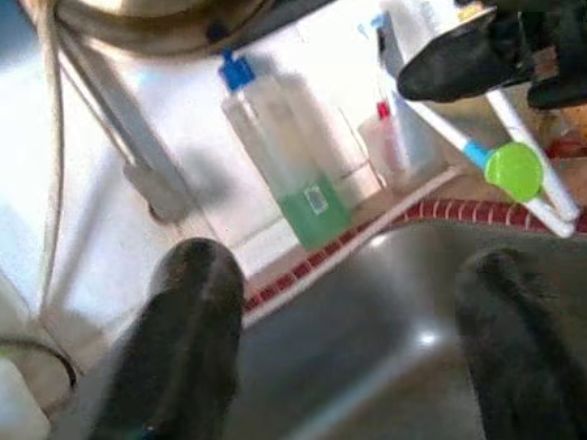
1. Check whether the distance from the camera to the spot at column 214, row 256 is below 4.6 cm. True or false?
false
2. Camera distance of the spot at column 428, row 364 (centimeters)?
approx. 50.7 cm
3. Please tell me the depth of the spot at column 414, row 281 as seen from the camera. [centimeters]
approx. 50.4 cm
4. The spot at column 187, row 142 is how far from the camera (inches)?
approx. 21.8 in
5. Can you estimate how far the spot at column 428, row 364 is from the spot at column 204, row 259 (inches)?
approx. 18.0 in
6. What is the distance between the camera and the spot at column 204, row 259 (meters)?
approx. 0.096 m
